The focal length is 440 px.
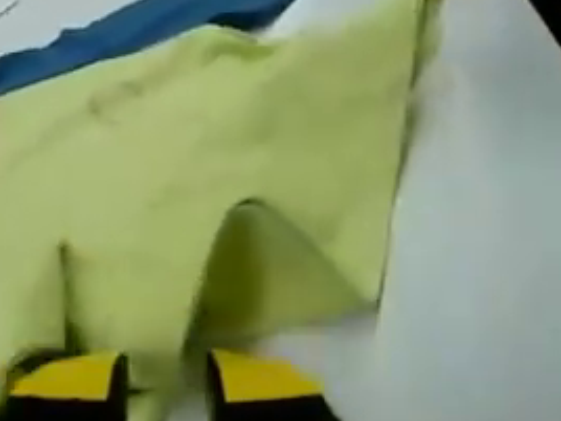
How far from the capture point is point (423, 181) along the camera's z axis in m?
0.22

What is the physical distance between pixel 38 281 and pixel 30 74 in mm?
186

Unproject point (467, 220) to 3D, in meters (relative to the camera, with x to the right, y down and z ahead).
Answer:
(0.094, 0.007, 0.206)

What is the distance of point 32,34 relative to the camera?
12.83 inches

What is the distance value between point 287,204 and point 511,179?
13.2 centimetres

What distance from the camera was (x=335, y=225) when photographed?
200mm

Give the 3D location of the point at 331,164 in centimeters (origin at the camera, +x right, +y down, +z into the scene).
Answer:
(2.6, -2.3, 22.2)

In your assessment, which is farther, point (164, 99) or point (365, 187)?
point (164, 99)

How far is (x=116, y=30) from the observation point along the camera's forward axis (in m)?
0.32

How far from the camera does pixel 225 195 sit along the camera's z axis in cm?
20.5

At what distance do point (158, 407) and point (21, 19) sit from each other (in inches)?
15.52

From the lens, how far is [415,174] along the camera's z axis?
0.22 m

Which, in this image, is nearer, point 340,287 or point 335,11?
point 340,287

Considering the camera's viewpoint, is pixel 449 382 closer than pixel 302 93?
Yes

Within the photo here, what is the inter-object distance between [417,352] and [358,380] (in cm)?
2.7

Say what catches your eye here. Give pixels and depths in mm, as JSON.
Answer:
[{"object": "garment", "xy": [185, 183], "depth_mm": 210}, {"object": "white table", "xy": [518, 306], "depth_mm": 175}]

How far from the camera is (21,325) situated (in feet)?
0.49

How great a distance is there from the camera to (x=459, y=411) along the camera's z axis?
146mm
